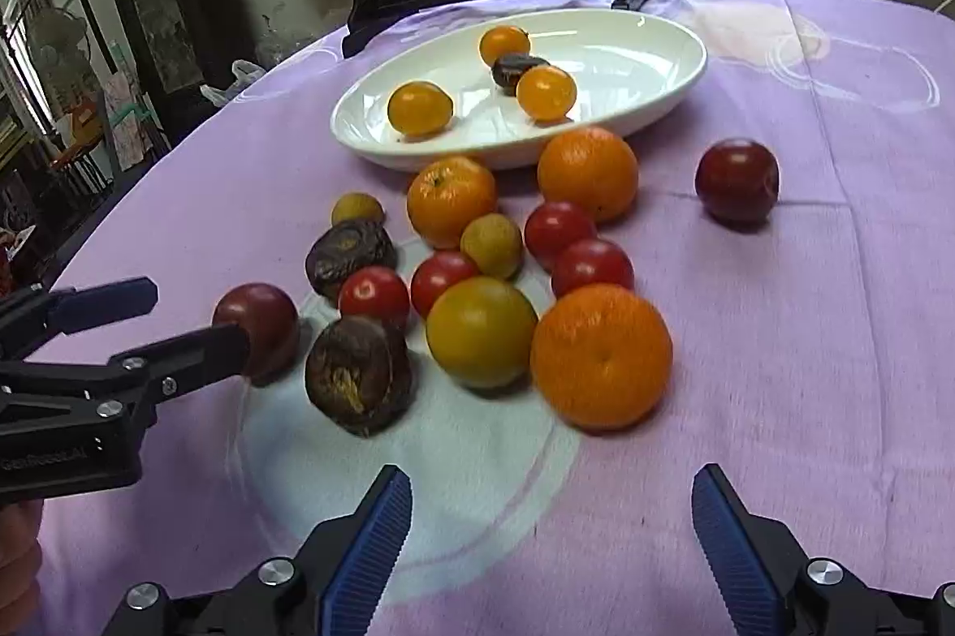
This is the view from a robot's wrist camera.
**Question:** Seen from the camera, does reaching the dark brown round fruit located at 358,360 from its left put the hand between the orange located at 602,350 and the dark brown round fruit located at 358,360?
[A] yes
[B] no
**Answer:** [B]

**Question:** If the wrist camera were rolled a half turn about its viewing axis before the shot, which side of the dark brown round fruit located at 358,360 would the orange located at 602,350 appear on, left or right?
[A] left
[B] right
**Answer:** [A]

